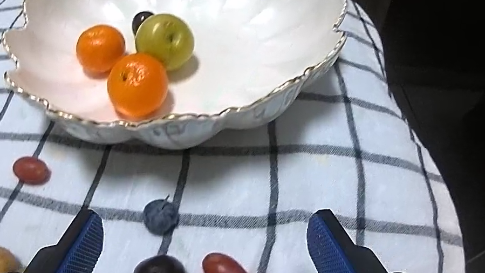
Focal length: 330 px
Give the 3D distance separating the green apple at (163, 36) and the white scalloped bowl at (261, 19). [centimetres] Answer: The vector from the green apple at (163, 36) to the white scalloped bowl at (261, 19) has a length of 12.0cm.
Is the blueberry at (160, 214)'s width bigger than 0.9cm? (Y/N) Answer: Y
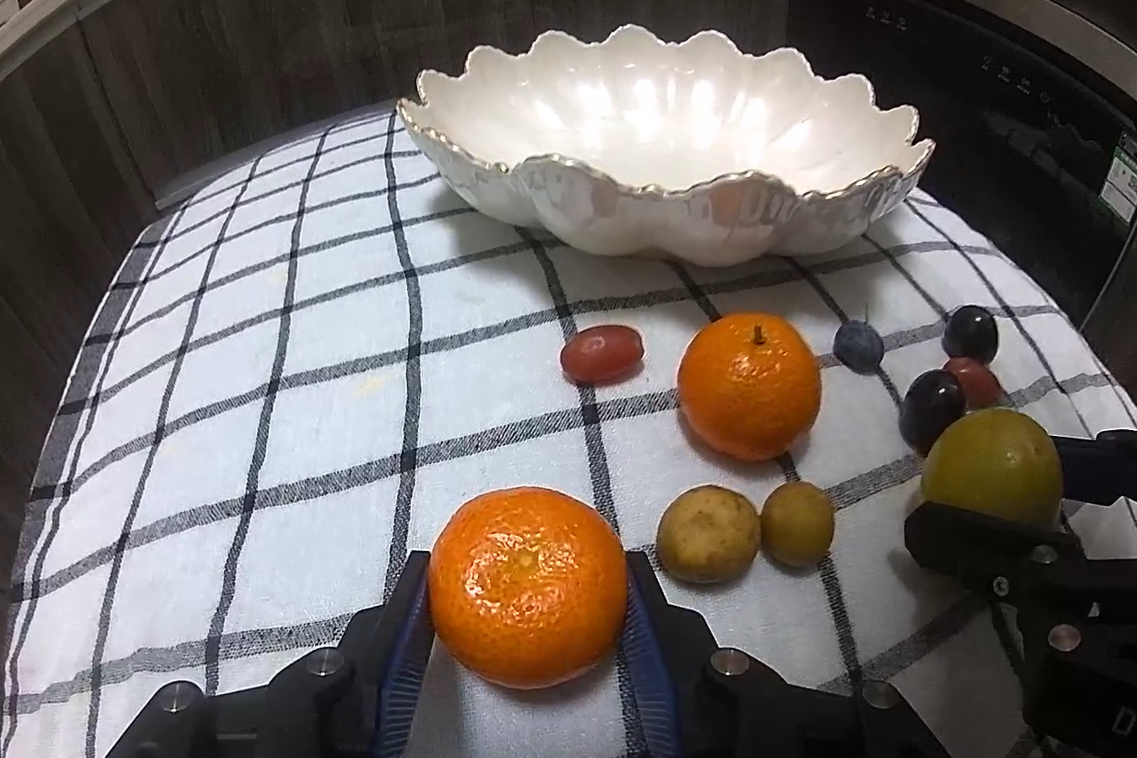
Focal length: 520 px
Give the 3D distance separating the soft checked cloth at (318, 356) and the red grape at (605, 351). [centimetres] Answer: The vector from the soft checked cloth at (318, 356) to the red grape at (605, 351) has a length of 11.7cm.
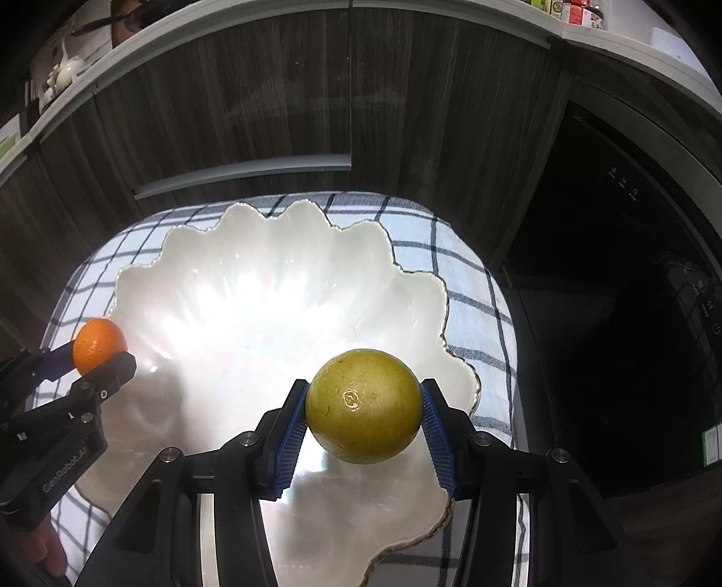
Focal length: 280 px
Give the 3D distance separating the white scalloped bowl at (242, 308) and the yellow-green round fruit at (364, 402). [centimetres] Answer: The vector from the white scalloped bowl at (242, 308) to the yellow-green round fruit at (364, 402) has a length of 17.4cm.
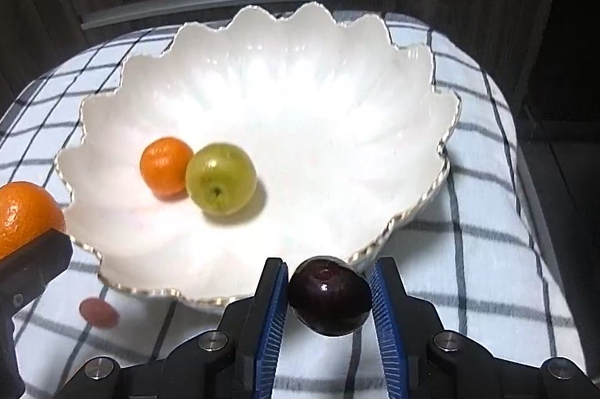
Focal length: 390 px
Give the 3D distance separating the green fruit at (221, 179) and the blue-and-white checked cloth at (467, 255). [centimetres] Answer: The vector from the green fruit at (221, 179) to the blue-and-white checked cloth at (467, 255) has a length of 16.3cm.
